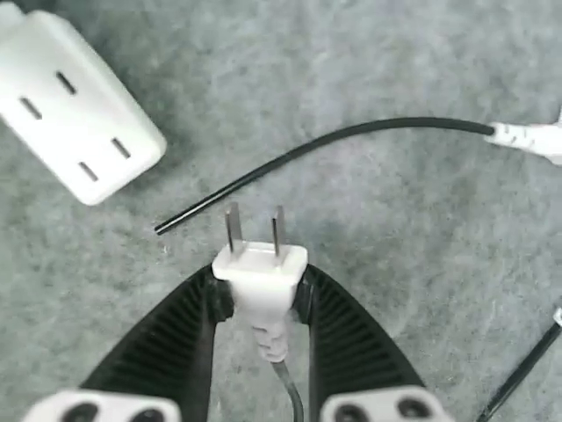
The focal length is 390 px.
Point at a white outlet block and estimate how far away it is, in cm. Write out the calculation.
Pixel: (75, 105)
Edges: (18, 137), (103, 61)
Span in pixels = sqrt((103 - 18)^2 + (137 - 61)^2) = 114 px
Physical span: about 3.2 cm
Depth = focal length * physical span / span in pixels = 390 * 3.2 / 114 = 10.9 cm
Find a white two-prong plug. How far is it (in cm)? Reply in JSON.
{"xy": [261, 268], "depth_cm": 11.6}
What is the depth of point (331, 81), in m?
0.141
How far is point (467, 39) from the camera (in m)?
0.145
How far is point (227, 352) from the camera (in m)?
0.169
